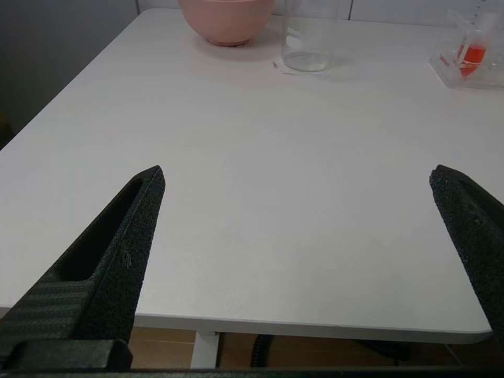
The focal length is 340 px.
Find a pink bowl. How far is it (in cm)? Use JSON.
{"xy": [228, 21], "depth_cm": 46.7}
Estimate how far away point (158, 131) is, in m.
0.36
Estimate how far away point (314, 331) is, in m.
0.22
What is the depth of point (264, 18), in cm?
48.5
